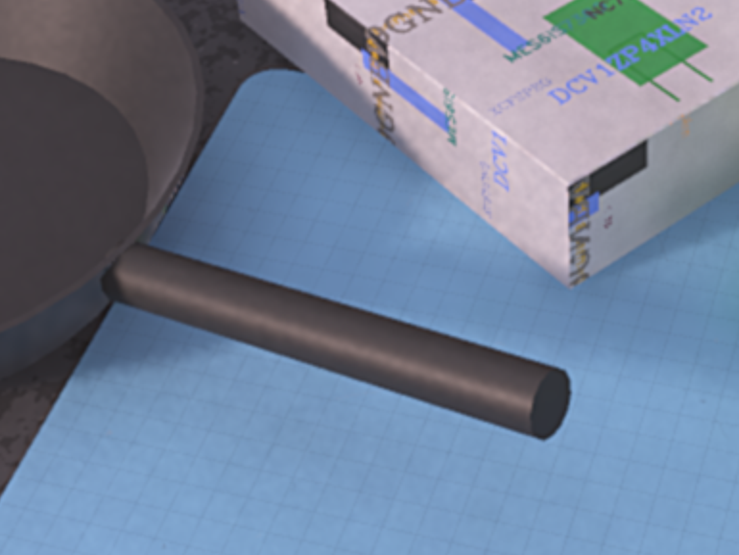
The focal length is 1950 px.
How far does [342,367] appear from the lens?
23.36 inches

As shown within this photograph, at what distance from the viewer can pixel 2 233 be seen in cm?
72.0

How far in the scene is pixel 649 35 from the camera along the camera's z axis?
2.273 feet

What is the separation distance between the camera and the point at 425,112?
27.67 inches

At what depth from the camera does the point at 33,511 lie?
0.631m
